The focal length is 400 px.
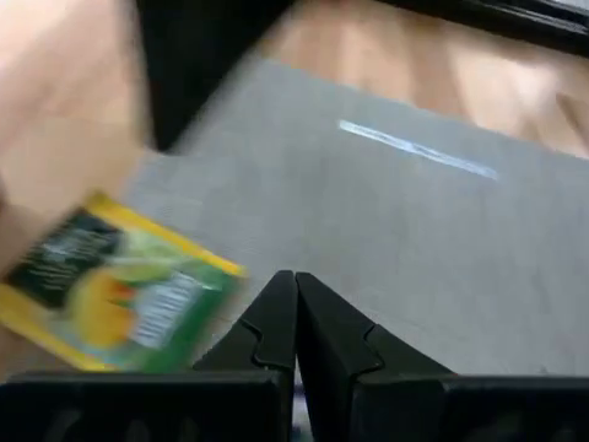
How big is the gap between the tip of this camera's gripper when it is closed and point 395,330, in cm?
8.3

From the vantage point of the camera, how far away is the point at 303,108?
263 millimetres

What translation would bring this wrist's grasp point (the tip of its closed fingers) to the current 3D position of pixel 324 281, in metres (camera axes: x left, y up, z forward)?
(-0.012, -0.008, 0.074)

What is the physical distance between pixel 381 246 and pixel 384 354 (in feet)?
0.472

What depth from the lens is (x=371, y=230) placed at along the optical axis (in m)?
0.210

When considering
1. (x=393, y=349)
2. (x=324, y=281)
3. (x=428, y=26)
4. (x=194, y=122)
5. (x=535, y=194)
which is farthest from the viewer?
(x=428, y=26)

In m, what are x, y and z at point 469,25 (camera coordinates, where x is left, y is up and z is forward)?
(-0.177, 0.200, 0.418)

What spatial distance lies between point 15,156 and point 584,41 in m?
0.514

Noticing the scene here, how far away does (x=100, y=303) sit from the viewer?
15.0cm

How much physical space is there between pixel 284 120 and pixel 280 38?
10.6cm

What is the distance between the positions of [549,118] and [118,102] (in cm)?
32.6

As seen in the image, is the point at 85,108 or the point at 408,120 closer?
the point at 85,108

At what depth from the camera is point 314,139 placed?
246mm

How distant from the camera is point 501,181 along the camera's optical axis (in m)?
0.265

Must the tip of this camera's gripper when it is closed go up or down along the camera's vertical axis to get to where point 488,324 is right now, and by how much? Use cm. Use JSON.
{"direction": "down", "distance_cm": 2.8}

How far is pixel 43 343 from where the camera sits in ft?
0.449

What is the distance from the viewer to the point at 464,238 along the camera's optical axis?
0.223 meters

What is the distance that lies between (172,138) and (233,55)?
0.035m

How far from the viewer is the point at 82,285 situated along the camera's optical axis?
0.153 meters

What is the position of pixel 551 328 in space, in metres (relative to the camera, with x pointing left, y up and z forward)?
(-0.123, -0.052, 0.199)

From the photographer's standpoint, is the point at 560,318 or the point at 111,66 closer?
the point at 560,318

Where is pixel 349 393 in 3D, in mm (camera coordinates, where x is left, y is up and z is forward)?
(-8, -27, 63)

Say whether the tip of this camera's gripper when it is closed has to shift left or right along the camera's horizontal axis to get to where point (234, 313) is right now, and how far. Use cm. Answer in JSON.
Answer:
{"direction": "left", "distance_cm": 2.6}

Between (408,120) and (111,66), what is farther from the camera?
(408,120)

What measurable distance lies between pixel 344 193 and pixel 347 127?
0.061m

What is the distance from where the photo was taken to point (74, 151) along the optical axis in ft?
0.644

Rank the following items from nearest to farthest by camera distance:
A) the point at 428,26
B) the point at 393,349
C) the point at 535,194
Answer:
the point at 393,349 → the point at 535,194 → the point at 428,26
